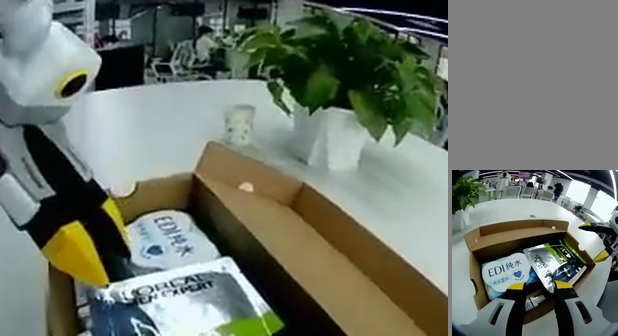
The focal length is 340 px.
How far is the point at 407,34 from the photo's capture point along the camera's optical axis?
18.124 feet

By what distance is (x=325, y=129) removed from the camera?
1.964 ft

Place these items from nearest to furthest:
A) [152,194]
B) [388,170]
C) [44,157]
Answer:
[44,157]
[152,194]
[388,170]

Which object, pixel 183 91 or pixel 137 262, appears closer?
pixel 137 262

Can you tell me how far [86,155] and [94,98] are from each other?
73.2cm

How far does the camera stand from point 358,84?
536 millimetres

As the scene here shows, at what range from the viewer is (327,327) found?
17.8 centimetres

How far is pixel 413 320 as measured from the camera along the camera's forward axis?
0.259 metres

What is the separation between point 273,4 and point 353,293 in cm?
698.6

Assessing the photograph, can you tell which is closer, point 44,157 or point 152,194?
point 44,157

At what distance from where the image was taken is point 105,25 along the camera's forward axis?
19.019 feet

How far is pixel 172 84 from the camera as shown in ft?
5.141

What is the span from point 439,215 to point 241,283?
0.438 m

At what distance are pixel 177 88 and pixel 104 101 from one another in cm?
35.2

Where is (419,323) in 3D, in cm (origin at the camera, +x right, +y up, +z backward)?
(18.1, -13.7, -25.3)

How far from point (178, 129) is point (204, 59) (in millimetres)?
5062

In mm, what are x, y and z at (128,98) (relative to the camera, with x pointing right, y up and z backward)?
(-372, 287, -1292)

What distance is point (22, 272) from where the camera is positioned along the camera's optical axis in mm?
337

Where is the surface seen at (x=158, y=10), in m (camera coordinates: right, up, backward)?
(-1.275, 3.075, -6.005)

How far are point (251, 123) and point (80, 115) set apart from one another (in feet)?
2.019

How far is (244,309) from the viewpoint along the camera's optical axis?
212mm

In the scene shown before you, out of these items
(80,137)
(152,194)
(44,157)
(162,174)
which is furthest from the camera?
(80,137)
